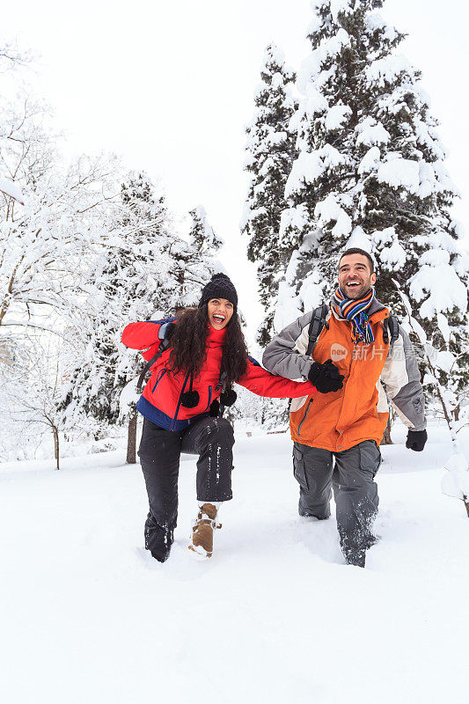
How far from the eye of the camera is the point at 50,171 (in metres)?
9.09

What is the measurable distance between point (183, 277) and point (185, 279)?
0.08m

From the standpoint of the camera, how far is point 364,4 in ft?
33.2

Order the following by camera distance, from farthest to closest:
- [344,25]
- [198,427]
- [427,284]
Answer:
[344,25] → [427,284] → [198,427]

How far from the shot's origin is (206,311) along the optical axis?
2.99 meters

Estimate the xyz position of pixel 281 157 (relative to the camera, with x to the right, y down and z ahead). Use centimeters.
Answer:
(137, -571, 1197)

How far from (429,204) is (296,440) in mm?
7706

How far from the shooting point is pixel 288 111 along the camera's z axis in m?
12.3

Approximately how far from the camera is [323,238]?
32.6 feet

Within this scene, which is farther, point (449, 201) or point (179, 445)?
point (449, 201)

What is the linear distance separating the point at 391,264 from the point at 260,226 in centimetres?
433

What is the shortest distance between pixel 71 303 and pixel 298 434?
722 cm

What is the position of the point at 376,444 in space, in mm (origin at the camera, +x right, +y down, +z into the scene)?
(999, 655, 2871)

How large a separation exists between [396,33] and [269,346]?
1106 centimetres

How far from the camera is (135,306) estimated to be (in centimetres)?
1151

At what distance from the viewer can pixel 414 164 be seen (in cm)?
834

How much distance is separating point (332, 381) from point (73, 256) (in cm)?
767

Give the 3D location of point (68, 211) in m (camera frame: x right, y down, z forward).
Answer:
(-3.45, -2.91, 8.44)

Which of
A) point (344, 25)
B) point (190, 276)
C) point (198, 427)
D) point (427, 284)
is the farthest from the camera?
point (190, 276)

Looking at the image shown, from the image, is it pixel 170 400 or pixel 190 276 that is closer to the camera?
pixel 170 400

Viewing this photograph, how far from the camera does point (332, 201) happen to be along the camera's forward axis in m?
9.16

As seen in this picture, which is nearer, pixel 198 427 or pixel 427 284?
pixel 198 427

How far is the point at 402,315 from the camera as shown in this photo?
8.60 metres
